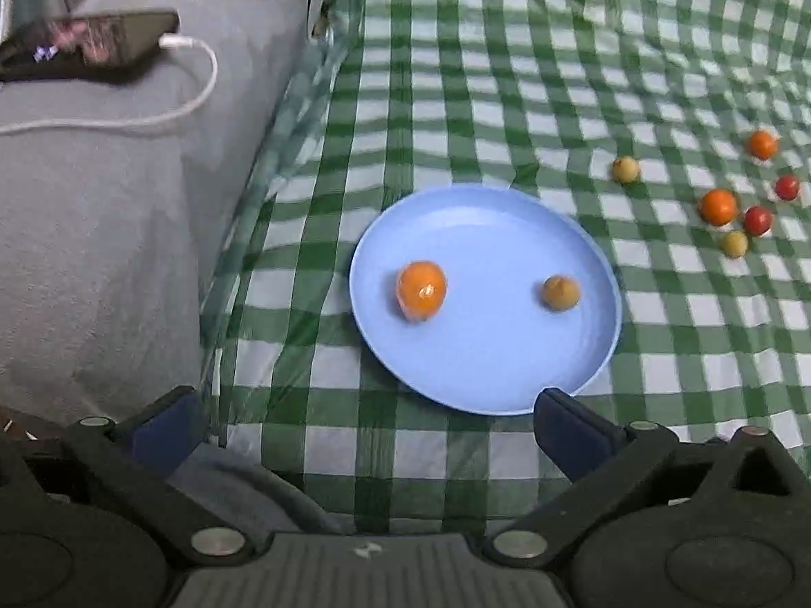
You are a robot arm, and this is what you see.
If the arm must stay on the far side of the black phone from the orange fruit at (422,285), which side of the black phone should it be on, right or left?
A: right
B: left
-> B
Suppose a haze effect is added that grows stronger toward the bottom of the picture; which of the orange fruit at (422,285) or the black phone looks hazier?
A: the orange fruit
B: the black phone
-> A
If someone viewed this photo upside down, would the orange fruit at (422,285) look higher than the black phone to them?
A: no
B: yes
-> B
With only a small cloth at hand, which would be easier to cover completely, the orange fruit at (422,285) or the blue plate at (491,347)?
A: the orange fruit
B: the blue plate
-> A
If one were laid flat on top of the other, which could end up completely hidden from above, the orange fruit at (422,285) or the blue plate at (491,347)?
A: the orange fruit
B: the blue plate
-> A
